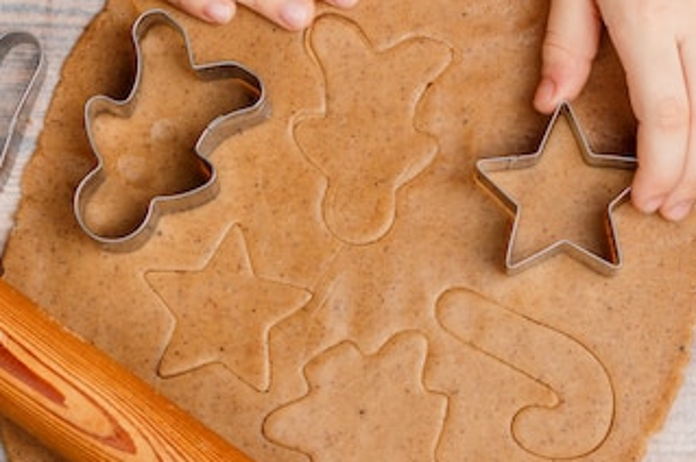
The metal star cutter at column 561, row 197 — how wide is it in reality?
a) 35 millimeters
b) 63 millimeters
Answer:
b)
